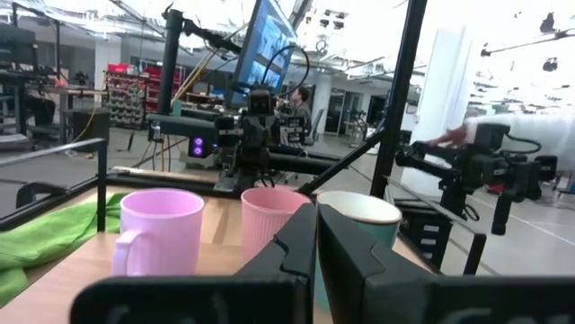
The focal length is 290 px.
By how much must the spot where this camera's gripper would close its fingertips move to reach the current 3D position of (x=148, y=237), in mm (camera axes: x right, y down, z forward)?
(-158, 56, 194)

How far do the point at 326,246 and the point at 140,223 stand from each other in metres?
0.271

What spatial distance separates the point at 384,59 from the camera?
198.31 inches

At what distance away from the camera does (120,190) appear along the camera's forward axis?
2.931 ft

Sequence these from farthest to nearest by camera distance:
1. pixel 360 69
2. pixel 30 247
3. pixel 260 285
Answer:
pixel 360 69 > pixel 30 247 > pixel 260 285

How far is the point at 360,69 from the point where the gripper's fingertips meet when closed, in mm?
5377

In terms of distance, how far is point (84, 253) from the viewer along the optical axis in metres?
0.421

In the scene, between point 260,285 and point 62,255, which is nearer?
point 260,285

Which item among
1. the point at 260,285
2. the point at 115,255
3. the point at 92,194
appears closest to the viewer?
the point at 260,285

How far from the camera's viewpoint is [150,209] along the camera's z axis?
351 millimetres

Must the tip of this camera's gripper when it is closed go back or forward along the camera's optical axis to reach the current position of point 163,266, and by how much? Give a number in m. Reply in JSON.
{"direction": "forward", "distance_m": 0.211}

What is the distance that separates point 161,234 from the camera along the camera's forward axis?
0.306 m

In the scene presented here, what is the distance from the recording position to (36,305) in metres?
0.314

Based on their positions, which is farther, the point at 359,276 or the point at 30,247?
the point at 30,247

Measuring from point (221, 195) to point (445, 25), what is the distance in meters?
4.250

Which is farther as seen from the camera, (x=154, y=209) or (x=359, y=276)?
(x=154, y=209)

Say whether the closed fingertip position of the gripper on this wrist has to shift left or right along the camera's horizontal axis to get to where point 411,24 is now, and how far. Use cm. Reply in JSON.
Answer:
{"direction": "right", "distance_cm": 34.8}

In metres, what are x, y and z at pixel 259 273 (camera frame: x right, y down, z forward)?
(-0.006, 0.022, 0.059)

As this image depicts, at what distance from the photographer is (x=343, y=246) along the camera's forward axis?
0.236ft

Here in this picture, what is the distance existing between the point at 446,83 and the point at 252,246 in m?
4.378

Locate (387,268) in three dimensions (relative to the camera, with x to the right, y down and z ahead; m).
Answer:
(0.020, 0.021, 0.060)

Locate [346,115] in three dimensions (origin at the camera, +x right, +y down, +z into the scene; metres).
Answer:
(0.969, -0.850, 5.019)

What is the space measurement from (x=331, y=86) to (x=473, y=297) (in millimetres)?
5307

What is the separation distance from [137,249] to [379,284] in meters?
0.315

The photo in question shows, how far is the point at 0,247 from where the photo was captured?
42.7cm

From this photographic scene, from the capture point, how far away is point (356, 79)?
5.086 m

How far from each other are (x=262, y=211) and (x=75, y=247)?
1.327 ft
